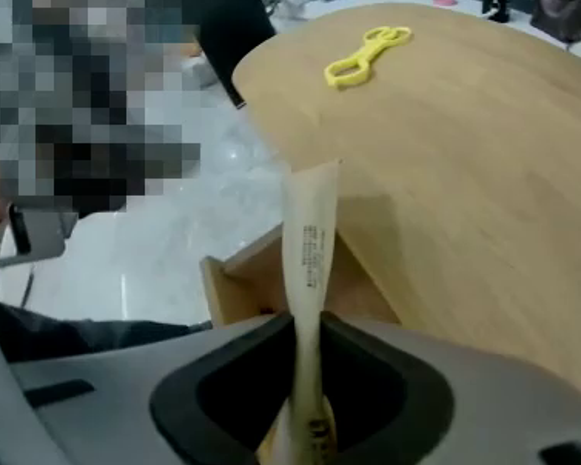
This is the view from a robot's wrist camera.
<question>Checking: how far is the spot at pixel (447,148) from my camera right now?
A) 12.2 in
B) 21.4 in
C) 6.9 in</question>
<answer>C</answer>
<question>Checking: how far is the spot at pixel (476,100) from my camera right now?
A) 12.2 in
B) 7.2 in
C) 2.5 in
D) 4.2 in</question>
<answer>B</answer>
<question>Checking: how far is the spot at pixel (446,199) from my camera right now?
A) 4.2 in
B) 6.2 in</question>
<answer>B</answer>
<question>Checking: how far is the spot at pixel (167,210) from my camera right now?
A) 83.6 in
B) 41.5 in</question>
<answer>B</answer>
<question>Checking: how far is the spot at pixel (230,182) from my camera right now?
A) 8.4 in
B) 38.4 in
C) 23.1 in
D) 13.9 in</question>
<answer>B</answer>
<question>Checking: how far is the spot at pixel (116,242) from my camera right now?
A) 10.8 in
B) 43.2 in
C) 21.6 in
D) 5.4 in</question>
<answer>B</answer>
